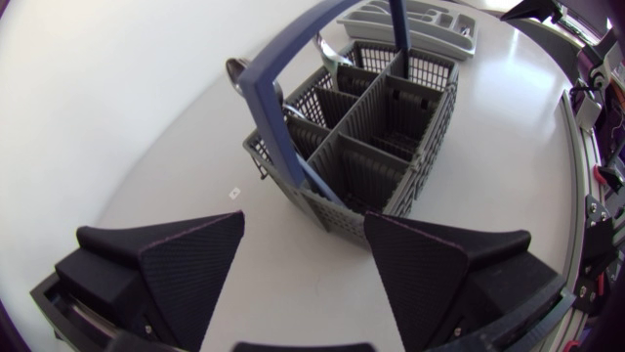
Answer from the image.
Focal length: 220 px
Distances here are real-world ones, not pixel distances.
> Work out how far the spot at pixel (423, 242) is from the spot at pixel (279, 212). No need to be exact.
24 cm
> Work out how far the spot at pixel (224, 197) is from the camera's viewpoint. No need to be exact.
34 cm
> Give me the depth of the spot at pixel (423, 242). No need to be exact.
6 cm
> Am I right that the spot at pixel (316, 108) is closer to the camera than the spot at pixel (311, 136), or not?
no
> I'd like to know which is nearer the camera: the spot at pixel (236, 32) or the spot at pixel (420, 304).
the spot at pixel (420, 304)
